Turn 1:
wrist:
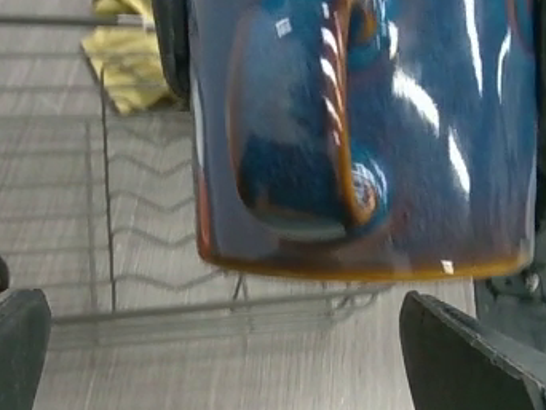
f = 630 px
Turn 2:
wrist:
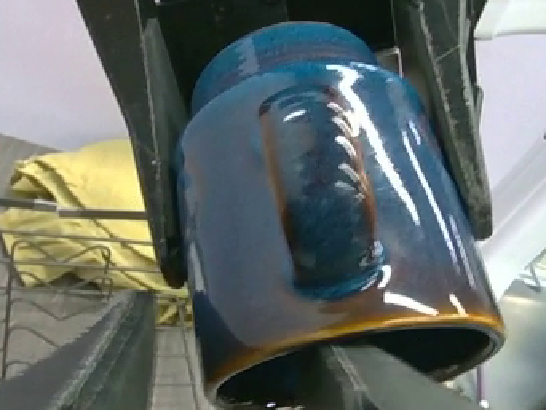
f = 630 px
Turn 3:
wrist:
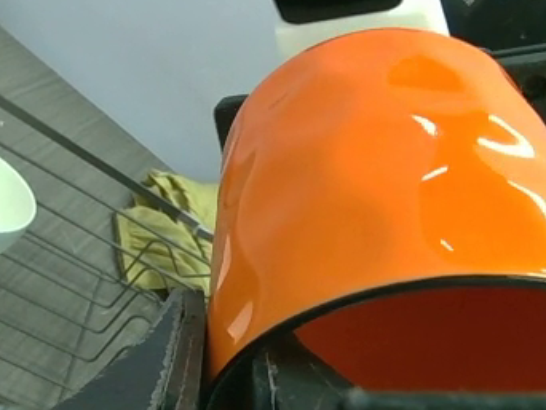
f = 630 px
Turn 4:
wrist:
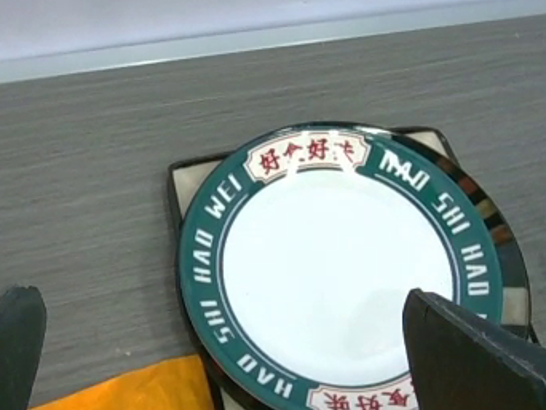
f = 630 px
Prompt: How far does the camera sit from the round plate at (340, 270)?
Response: Around 40.1 cm.

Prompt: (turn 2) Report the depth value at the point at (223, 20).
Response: Around 19.1 cm.

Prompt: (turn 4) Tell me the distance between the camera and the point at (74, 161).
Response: Around 44.3 cm.

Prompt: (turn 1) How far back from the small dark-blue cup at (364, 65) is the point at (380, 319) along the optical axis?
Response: Around 39.5 cm.

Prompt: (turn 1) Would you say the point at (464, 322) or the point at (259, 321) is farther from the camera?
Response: The point at (259, 321).

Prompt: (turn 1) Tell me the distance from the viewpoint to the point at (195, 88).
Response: Around 11.4 cm.

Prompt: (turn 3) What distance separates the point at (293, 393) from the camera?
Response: Around 8.4 cm.

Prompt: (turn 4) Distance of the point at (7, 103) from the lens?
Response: Around 46.1 cm.

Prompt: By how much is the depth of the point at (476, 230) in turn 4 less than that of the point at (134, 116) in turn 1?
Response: 14.9 cm.

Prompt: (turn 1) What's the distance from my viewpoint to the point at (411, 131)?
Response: Around 9.3 cm.

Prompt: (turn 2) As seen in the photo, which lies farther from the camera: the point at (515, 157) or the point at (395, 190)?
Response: The point at (515, 157).

